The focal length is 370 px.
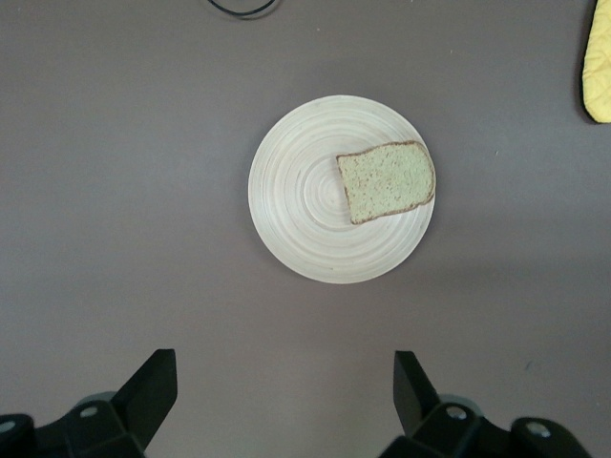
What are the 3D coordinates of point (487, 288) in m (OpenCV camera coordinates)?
(0.312, 0.097, 0.641)

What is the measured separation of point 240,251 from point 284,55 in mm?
344

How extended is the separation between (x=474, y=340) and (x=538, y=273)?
159 millimetres

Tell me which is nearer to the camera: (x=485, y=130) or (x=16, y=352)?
(x=485, y=130)

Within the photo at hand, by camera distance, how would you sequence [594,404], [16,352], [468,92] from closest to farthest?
[468,92] < [594,404] < [16,352]

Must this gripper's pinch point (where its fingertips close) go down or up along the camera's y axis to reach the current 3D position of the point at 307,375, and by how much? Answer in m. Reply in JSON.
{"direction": "down", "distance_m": 0.201}

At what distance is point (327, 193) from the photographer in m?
0.622

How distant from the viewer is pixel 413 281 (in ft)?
2.137

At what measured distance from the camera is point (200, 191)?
25.84 inches

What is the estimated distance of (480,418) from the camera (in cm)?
10.4

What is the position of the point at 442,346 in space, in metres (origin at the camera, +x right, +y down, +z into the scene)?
(0.240, 0.204, 0.659)

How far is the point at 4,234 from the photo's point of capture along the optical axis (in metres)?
0.689

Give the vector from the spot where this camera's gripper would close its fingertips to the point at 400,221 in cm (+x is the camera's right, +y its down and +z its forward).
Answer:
(16.0, -8.1, 44.0)

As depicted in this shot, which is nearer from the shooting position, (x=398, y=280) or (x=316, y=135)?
(x=316, y=135)

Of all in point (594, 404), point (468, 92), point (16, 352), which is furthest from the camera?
point (16, 352)

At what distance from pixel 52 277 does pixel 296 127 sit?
537 mm

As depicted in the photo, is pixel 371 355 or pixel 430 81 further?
pixel 371 355

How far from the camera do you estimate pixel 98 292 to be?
69.1cm

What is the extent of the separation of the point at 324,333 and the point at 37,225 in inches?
22.36

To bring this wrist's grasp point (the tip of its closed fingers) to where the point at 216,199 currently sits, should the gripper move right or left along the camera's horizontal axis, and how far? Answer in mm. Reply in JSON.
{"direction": "left", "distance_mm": 154}

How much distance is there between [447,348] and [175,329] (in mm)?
499

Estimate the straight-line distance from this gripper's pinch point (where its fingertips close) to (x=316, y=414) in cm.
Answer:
59.7

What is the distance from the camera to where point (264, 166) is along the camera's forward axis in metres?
0.616

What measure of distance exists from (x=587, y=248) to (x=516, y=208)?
0.453 ft

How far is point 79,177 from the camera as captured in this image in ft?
2.185

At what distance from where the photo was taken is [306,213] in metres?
0.628

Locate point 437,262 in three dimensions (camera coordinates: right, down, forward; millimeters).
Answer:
(225, 52, 644)
